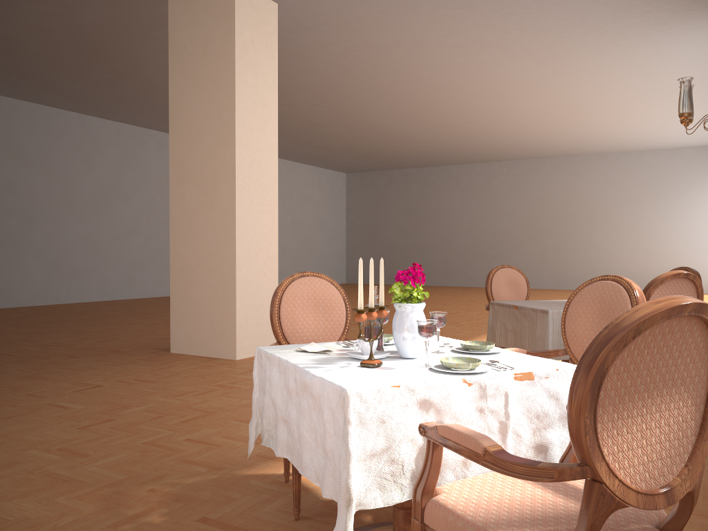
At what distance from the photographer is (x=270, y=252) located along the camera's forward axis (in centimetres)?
632

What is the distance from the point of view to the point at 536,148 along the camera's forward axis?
17.0 meters

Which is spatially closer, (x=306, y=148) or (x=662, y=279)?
(x=662, y=279)

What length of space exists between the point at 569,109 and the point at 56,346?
34.3 ft

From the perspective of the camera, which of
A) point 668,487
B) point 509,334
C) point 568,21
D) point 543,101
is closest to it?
point 668,487

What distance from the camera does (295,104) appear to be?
12161 mm

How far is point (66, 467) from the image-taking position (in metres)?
2.90

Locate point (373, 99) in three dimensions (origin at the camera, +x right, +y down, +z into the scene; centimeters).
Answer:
(38, -332, 1178)

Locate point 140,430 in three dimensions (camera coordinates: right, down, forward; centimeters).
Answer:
(-122, 90, 352)

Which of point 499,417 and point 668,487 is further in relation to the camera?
point 499,417

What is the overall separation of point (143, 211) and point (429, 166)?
9841mm

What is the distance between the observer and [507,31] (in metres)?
8.18

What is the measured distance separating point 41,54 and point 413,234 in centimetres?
1374

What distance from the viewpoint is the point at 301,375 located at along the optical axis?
1773mm

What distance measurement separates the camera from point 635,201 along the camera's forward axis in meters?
17.4

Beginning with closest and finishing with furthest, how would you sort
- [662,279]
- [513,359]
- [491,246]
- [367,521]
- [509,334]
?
[513,359]
[367,521]
[662,279]
[509,334]
[491,246]

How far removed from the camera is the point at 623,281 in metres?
2.35

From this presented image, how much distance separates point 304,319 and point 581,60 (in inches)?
328

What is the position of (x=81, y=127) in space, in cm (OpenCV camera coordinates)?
(-577, -308, 1300)

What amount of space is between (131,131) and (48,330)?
726 centimetres

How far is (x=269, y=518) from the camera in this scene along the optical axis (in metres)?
2.35

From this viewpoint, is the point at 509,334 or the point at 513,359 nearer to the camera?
the point at 513,359

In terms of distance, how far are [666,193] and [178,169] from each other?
49.5 feet
